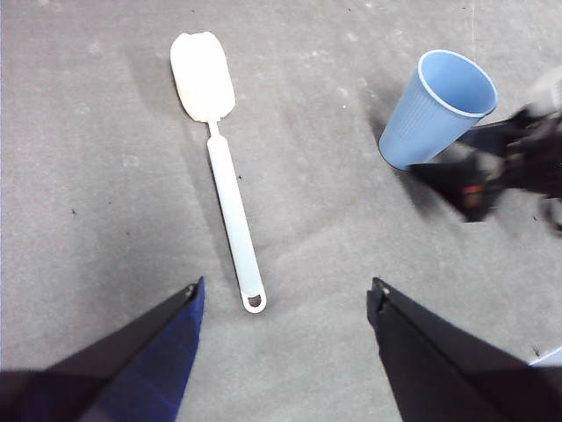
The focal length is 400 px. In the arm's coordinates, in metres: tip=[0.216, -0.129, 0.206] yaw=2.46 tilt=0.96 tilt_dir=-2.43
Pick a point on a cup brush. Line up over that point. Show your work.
Cup brush: at (231, 198)
Going straight down, the gripper lands at: (220, 391)
Offset right in the picture ~ -0.008 m, after correcting for the viewing angle (in raw pixels, the point is right of the landing spot)
Offset up in the picture ~ 0.152 m
Picture right, in the arm's axes = (cos(yaw), sin(yaw)) = (cos(2.46), sin(2.46)) = (-0.777, 0.630)
Picture up, in the arm's axes = (-sin(yaw), cos(yaw)) = (-0.630, -0.777)
Move = offset right * picture right + offset up * picture up = -0.008 * (-0.777, 0.630) + 0.152 * (-0.630, -0.777) = (-0.090, -0.123) m
New position = tip + move = (0.216, -0.129) + (-0.090, -0.123) = (0.126, -0.252) m
Distance to move = sqrt((-0.090)**2 + (-0.123)**2) = 0.152 m
Lined up already (within 0.02 m)? 0.152 >= 0.02, so no
